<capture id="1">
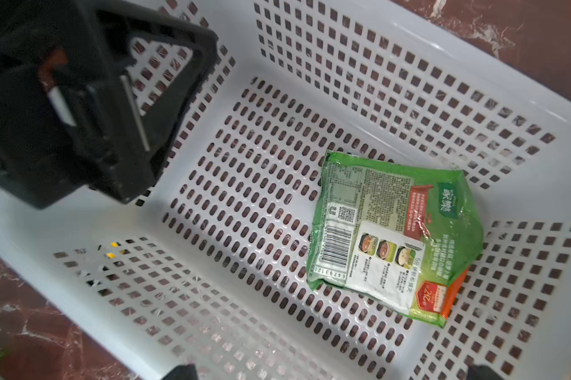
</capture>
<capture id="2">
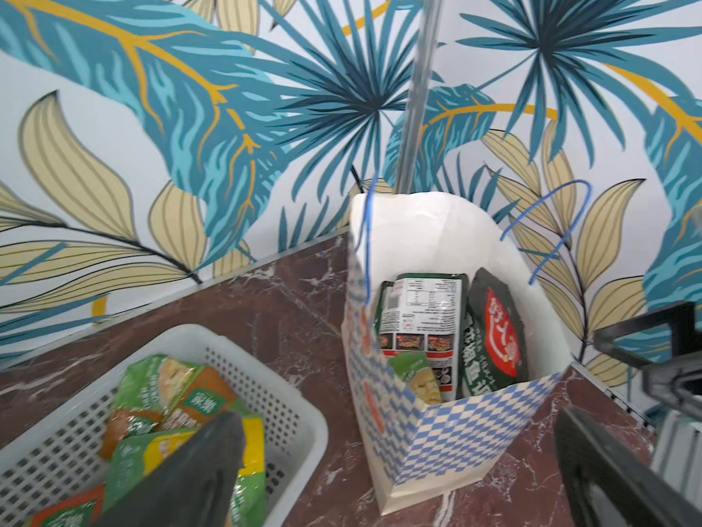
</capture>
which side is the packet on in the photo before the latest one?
Right
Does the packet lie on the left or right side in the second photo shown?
Left
